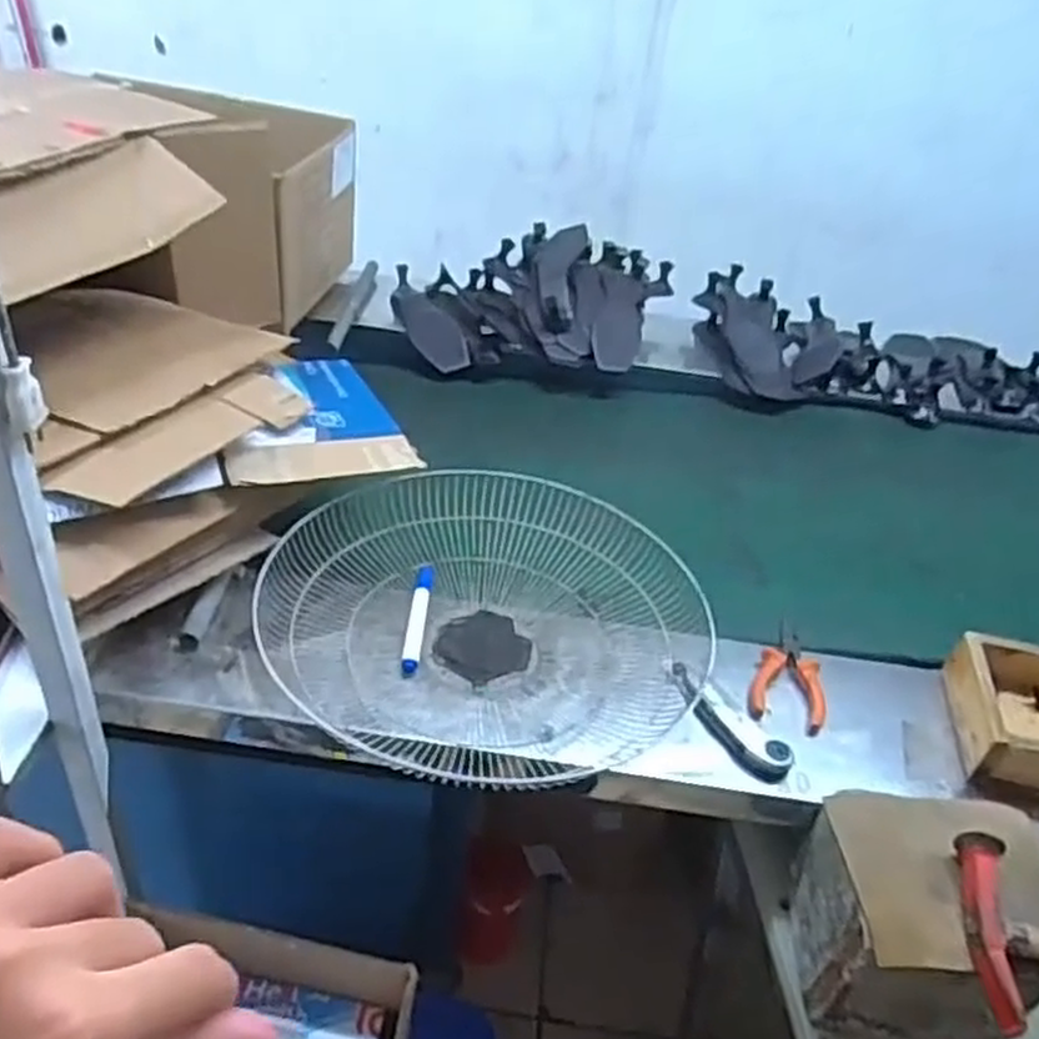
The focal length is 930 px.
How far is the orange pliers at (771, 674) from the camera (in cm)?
93.9
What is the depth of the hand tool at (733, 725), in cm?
88.8
